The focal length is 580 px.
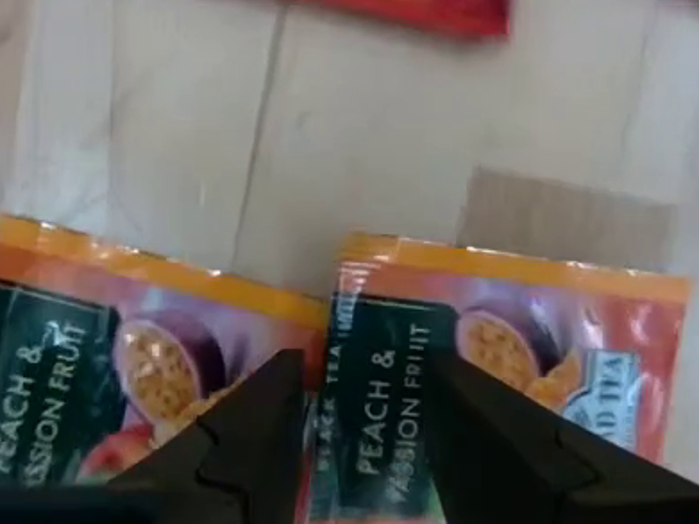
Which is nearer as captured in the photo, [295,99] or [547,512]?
[547,512]

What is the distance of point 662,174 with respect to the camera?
0.127 m

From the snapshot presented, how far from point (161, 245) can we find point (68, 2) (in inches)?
1.86

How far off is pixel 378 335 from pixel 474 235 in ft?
0.098

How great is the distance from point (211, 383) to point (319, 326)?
0.023m

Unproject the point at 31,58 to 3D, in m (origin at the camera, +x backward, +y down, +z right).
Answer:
(-0.102, -0.037, -0.058)

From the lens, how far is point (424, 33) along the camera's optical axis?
115 mm

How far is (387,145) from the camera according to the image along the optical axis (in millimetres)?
116

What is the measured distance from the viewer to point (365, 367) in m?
0.109

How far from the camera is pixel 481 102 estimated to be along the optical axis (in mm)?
119

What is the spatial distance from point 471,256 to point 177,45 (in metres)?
0.068

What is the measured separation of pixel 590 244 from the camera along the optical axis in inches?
4.94

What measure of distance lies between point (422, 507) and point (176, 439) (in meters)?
0.062

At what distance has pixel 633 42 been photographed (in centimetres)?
12.4

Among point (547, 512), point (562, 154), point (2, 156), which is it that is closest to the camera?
point (547, 512)

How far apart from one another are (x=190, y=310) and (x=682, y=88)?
112 mm

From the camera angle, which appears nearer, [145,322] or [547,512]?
[547,512]

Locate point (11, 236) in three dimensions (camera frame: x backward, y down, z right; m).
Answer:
(-0.102, -0.005, -0.062)

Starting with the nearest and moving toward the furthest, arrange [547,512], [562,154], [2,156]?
[547,512], [2,156], [562,154]

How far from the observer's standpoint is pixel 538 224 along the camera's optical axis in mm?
123

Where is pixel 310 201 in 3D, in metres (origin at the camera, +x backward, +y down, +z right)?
(-0.114, -0.012, -0.008)

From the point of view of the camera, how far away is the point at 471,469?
0.081m
